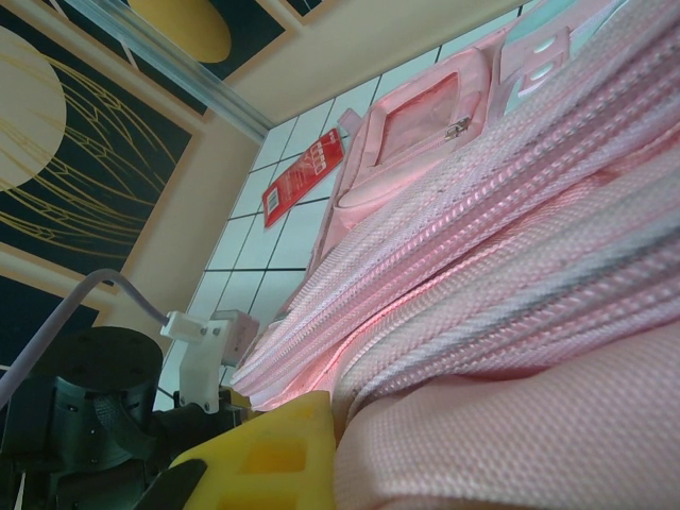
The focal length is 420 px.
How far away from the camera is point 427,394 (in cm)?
8.1

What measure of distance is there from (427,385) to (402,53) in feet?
1.89

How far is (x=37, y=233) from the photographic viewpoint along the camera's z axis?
617 millimetres

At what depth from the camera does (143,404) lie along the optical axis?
22.9 cm

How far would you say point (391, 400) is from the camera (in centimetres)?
8.7

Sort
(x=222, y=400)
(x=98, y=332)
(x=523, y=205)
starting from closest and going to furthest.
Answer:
(x=523, y=205) → (x=98, y=332) → (x=222, y=400)

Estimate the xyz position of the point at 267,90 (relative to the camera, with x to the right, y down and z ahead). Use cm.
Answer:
(-13.1, -30.5, 75.6)

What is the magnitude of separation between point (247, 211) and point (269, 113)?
233 millimetres

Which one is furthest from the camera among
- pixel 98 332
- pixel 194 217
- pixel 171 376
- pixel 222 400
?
pixel 194 217

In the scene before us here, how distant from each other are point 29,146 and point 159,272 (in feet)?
0.87

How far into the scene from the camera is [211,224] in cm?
77.8

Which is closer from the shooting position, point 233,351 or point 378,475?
point 378,475

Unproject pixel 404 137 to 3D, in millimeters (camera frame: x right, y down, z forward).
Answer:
(50, -94, 325)

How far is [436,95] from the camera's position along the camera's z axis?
32.9 centimetres

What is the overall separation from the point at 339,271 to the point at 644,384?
2.57 inches

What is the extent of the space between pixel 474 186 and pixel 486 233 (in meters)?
0.01

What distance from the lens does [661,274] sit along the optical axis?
0.07 m

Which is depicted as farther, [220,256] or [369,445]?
[220,256]

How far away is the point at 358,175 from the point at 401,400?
0.871 ft

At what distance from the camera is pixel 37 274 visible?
615 mm

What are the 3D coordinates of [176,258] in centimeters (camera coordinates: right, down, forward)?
(-28.6, -0.1, 73.7)

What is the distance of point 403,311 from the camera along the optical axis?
94 millimetres
